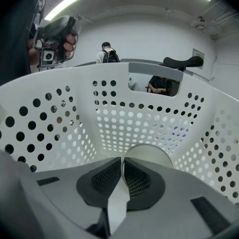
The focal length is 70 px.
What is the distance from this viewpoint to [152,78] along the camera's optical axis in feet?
5.542

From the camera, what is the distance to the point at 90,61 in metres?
2.102

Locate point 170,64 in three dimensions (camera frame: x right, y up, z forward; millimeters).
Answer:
(422, 475, 432)

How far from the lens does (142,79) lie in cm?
209.5

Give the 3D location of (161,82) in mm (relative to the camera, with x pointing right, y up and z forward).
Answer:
(1062, 947, 1515)

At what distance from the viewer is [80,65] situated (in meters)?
2.259

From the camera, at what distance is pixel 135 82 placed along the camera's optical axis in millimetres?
2222

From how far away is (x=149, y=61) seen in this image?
1.720m

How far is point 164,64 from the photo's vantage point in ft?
1.583

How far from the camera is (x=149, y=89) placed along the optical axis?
187.0 centimetres

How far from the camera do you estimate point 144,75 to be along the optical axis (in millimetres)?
2011
